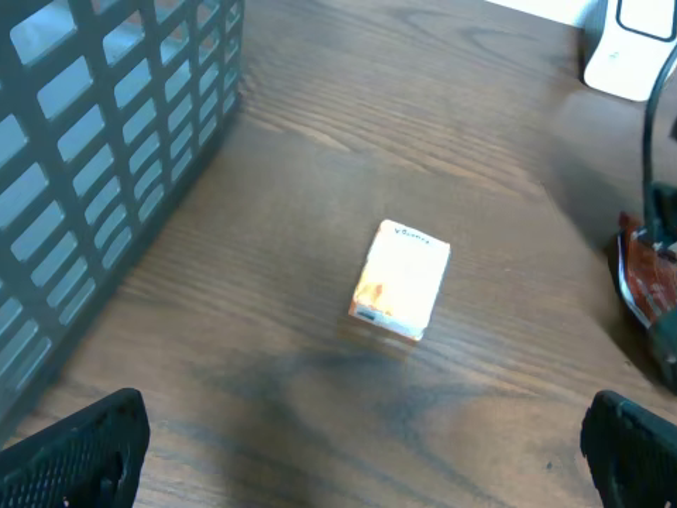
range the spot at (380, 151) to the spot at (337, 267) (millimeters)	126
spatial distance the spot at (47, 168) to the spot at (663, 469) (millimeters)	207
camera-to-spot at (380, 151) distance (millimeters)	401
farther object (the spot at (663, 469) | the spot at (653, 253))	spot at (653, 253)
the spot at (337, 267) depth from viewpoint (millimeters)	333
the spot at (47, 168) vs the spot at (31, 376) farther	spot at (31, 376)
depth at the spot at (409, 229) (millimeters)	330
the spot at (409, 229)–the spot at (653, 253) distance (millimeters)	196
